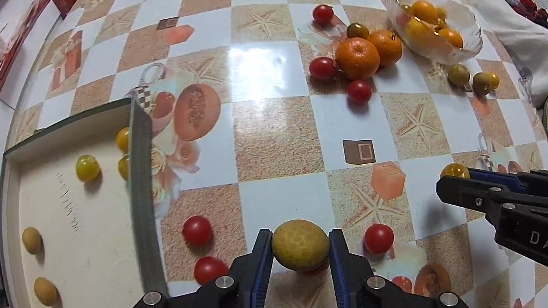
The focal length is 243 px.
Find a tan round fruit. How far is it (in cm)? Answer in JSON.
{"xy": [299, 250], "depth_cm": 10.3}
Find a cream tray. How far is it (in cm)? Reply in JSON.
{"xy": [102, 259], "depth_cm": 13.2}
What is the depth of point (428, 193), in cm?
18.3
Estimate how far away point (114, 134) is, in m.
0.158
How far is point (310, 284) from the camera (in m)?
0.155
